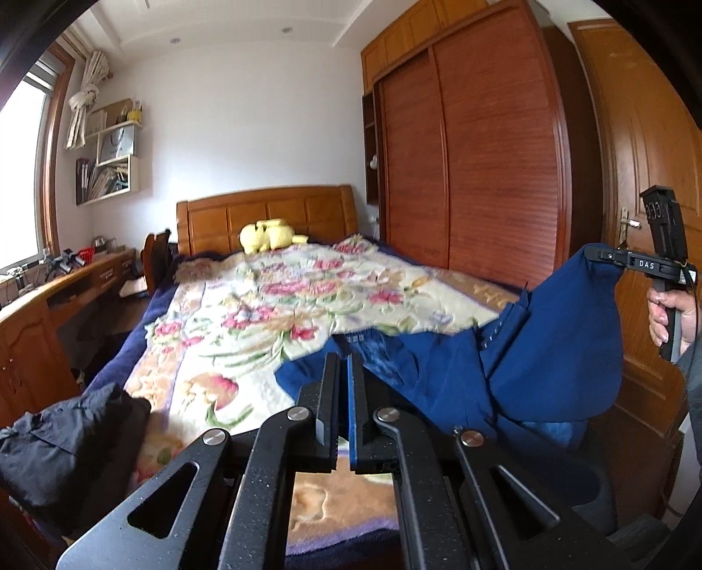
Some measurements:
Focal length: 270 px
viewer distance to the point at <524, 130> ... 71 cm
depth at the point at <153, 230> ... 162 cm
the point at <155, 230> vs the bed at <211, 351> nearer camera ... the bed at <211, 351>
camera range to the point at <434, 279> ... 99 cm
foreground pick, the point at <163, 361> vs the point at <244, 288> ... the point at <163, 361>
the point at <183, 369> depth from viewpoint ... 56 cm
